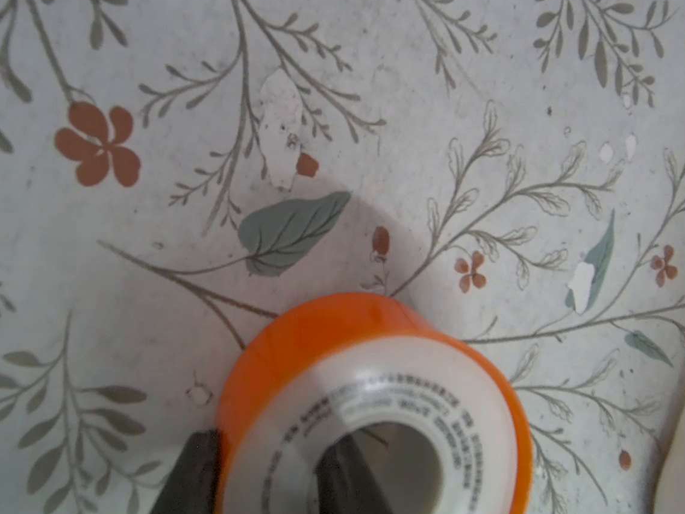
(1) depth of the spot at pixel (272, 82)
Roughly is fine.
Solution: 95 mm.
(2) How far off is the spot at pixel (189, 484) from whoever took this picture? Roughly is fine.
Solution: 75 mm.
(3) depth from camera for the spot at pixel (294, 146)
Roughly is fine.
Solution: 99 mm.
(4) What distance is the spot at pixel (258, 68) from the camera at? Roughly is fine.
Solution: 93 mm.
(5) Give me the depth of the spot at pixel (591, 195). Roughly is fine.
Solution: 144 mm.
(6) What distance separates the spot at pixel (495, 302) from the camera? Roughly is fine.
Solution: 134 mm.
(7) distance from camera to the spot at pixel (459, 471)? Roughly is fine.
Solution: 91 mm.
(8) Not the pixel distance, the real one: how far is the spot at pixel (591, 195) from the spot at pixel (459, 471)? Roughly is fine.
Solution: 97 mm.
